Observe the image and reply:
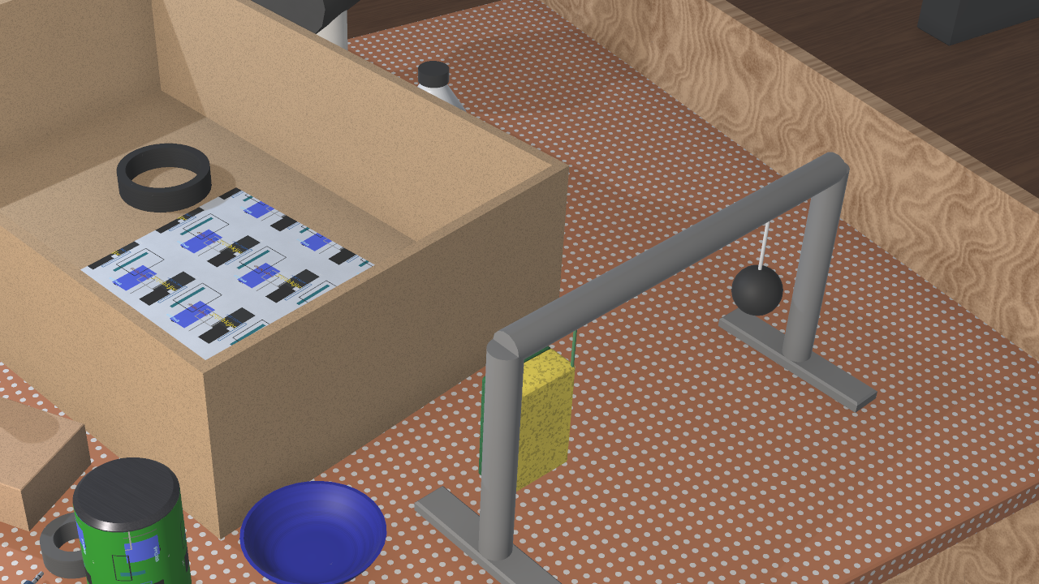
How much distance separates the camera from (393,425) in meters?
1.311

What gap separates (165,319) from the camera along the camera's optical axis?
4.620 ft

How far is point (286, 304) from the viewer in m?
1.434

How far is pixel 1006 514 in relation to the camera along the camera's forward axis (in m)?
1.295

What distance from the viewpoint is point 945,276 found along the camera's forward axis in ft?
4.896

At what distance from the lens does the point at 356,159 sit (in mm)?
1535

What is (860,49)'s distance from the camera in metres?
3.192

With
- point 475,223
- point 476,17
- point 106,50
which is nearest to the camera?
point 475,223

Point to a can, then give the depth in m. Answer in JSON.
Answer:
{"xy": [131, 524], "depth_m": 1.059}

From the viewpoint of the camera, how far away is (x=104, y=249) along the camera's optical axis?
1491mm

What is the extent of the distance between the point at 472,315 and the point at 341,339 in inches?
6.39

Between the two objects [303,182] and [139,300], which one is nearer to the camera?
[139,300]

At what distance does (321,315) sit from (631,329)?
0.367m

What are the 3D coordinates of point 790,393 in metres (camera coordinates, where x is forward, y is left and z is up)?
(1.369, -0.242, -0.091)

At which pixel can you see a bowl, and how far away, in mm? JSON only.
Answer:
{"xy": [312, 534], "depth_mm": 1202}

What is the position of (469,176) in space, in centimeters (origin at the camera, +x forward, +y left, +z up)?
(142.3, 4.6, 10.7)

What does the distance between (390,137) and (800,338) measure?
0.436 metres

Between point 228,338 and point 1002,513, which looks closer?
point 1002,513

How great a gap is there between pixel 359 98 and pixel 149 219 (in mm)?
248
